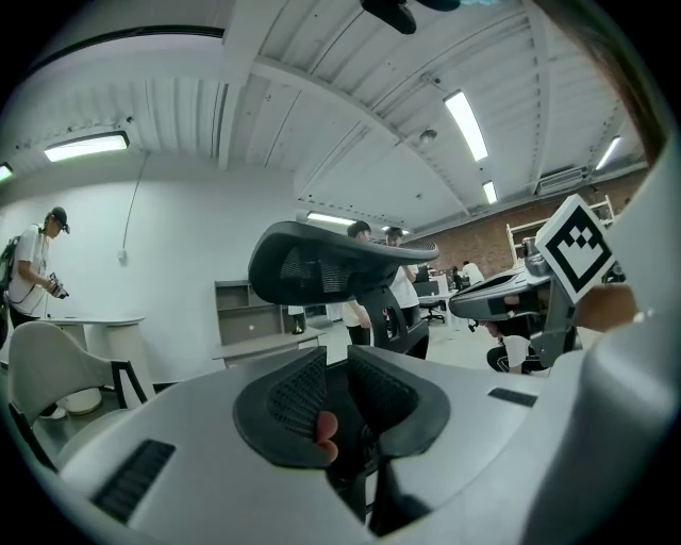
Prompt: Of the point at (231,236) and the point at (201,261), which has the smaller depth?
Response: The point at (201,261).

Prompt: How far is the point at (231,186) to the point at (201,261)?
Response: About 0.94 meters.

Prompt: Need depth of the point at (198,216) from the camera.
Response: About 1.29 meters.

